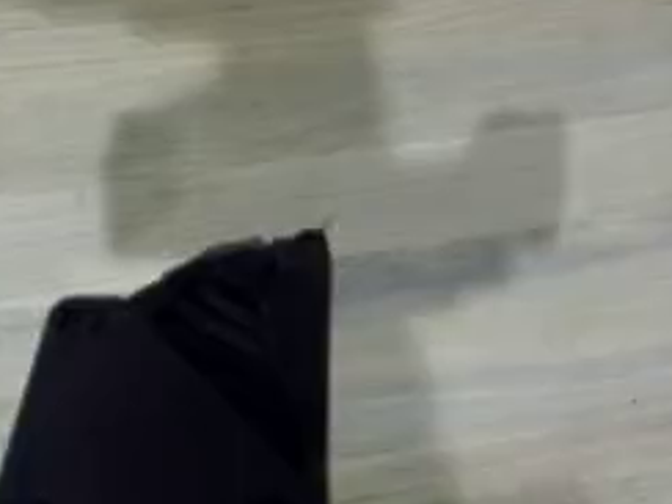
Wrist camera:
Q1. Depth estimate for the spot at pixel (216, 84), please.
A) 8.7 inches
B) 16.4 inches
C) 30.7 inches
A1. B)

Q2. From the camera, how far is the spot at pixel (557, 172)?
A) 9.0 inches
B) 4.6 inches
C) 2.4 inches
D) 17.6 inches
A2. D)

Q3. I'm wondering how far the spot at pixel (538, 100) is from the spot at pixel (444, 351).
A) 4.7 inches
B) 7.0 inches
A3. A)

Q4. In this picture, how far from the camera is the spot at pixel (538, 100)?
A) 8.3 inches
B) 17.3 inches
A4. B)

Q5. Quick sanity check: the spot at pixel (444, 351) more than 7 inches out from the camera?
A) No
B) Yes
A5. B)

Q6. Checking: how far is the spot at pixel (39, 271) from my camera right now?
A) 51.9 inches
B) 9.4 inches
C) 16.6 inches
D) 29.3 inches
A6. C)

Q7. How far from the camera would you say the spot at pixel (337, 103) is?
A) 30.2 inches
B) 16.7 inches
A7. B)

